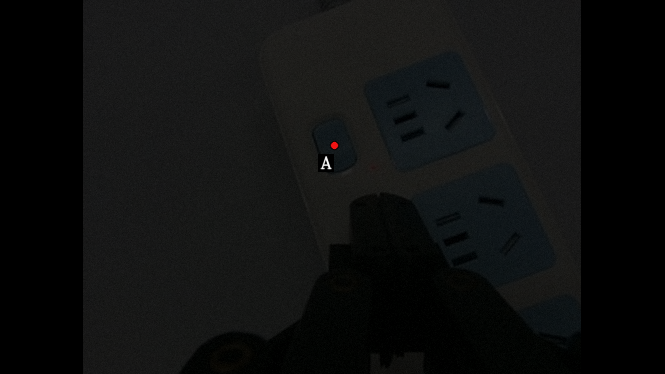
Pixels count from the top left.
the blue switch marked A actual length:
19 millimeters
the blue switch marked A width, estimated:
12 millimeters
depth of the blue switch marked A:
121 millimeters
